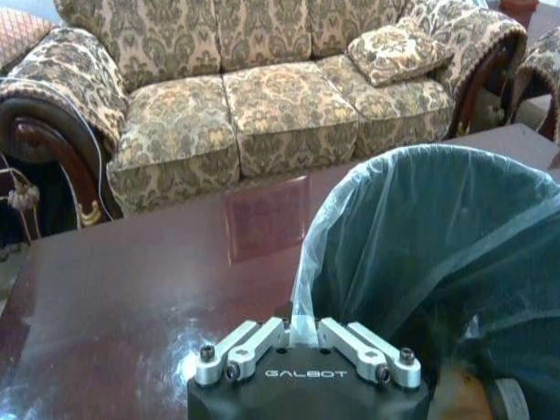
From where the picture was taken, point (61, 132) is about forty-four inches away.
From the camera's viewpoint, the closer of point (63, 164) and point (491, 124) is point (63, 164).
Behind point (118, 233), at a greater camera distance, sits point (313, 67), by thirty-six inches.
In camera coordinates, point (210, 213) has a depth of thirty-four inches.
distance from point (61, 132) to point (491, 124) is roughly eighty-one inches
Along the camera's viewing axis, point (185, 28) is sixty-two inches out.
